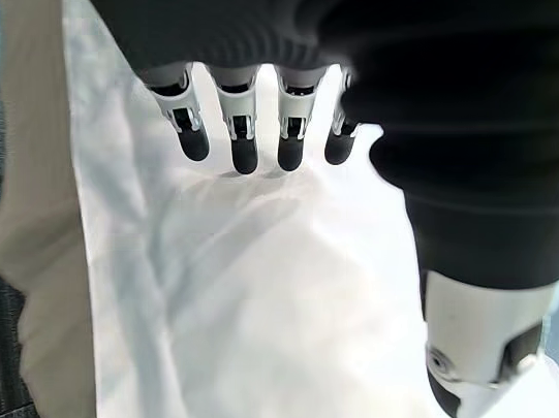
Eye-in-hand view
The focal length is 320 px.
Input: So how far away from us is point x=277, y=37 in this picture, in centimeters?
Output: Approx. 6.7 cm.
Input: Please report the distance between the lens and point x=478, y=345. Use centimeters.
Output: Approx. 7.2 cm.
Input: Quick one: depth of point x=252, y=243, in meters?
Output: Approx. 0.179 m.
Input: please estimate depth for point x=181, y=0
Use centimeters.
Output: Approx. 6.2 cm.
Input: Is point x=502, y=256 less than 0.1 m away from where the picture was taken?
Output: Yes.
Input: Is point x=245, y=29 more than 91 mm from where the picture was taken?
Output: No.
